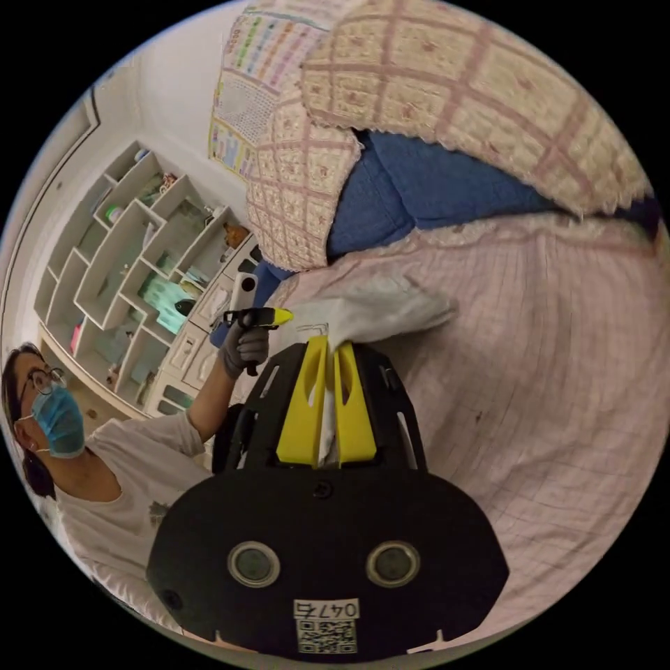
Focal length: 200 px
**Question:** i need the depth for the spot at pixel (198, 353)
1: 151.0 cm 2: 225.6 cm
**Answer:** 1: 151.0 cm

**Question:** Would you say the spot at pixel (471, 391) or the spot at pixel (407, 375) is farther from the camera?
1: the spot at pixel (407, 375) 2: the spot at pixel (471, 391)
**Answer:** 1: the spot at pixel (407, 375)

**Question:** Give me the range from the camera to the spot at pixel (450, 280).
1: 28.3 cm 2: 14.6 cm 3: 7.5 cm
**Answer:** 1: 28.3 cm

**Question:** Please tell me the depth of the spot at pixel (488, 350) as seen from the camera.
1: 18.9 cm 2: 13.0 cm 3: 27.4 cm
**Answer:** 1: 18.9 cm

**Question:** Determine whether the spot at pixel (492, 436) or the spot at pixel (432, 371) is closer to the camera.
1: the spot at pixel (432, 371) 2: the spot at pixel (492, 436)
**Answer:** 2: the spot at pixel (492, 436)

